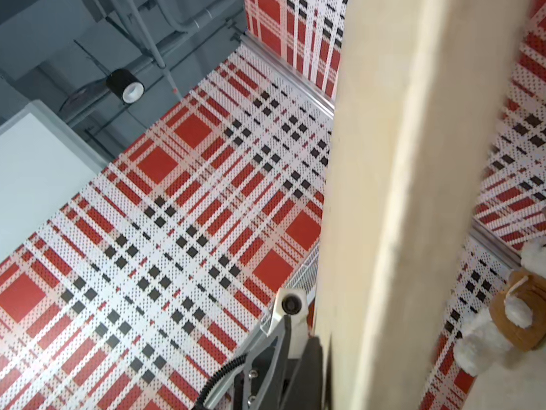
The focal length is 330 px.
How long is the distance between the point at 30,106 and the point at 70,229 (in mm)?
337

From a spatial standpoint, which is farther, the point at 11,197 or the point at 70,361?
the point at 11,197

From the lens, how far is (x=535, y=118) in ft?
1.527

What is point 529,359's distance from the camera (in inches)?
21.73

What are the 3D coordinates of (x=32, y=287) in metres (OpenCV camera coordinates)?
(-0.490, 0.154, 0.817)

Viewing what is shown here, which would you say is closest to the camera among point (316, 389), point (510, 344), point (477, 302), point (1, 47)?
point (316, 389)

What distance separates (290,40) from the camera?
2.576 feet

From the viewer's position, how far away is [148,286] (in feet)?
2.627

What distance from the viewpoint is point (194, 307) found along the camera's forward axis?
2.578 feet

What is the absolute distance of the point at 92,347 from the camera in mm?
785

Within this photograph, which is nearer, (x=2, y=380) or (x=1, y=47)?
(x=2, y=380)

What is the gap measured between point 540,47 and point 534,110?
11.2 cm

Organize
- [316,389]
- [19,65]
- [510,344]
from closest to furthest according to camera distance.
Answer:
[316,389] → [510,344] → [19,65]

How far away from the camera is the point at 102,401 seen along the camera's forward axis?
30.07 inches

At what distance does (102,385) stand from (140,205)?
1.127 feet

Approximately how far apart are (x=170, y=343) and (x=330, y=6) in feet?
2.370

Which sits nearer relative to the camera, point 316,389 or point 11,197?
point 316,389

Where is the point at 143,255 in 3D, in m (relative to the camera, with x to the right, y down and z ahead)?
(-0.276, 0.100, 0.814)

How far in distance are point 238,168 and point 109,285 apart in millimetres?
359

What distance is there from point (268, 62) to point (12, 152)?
651 mm

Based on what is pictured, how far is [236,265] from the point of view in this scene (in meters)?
0.797

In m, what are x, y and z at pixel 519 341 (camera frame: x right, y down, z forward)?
(0.439, 0.228, 0.537)

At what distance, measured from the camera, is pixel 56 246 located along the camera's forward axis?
83.0 centimetres
